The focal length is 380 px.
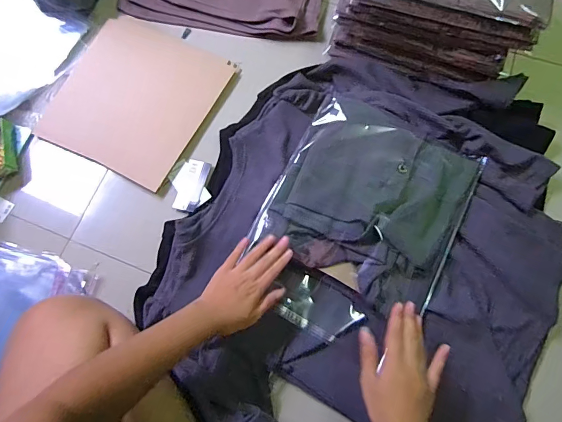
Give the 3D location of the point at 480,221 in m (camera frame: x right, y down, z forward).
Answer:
(0.300, 0.013, 0.599)

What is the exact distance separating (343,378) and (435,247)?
0.736 ft

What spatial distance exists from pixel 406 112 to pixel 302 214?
250 mm

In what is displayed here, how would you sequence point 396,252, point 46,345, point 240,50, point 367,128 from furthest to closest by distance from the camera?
point 240,50 → point 367,128 → point 396,252 → point 46,345

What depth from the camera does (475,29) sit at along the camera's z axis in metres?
0.56

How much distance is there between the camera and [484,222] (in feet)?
1.97

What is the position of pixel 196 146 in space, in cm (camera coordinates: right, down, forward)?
(-14.5, -11.1, 63.7)

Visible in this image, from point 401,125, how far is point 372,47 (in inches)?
6.38

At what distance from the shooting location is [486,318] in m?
0.56

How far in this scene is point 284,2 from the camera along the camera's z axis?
0.69 metres

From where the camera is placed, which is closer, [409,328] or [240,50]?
[409,328]

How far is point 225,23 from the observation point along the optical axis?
27.30 inches

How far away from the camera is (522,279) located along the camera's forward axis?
1.906ft

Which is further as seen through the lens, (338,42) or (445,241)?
(338,42)

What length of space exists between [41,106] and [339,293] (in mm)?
603

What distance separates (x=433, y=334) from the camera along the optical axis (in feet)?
1.83

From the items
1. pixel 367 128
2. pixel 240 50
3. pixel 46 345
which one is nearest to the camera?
pixel 46 345

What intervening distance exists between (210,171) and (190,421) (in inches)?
13.86

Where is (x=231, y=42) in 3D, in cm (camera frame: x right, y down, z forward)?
(-9.3, -31.6, 68.4)

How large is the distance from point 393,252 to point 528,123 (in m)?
0.33

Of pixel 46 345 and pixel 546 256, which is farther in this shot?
pixel 546 256

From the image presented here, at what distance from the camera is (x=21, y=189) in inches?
23.94

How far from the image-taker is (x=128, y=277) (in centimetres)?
57.5
